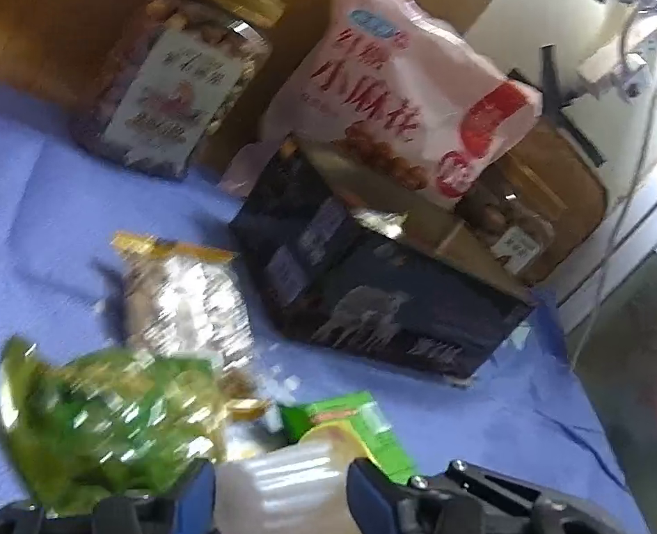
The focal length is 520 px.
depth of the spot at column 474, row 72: 42.9 cm.
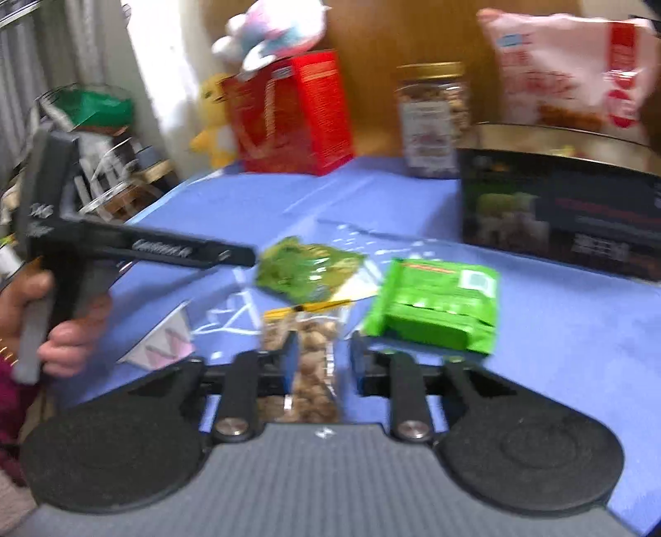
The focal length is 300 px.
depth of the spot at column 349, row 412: 13.7 cm.
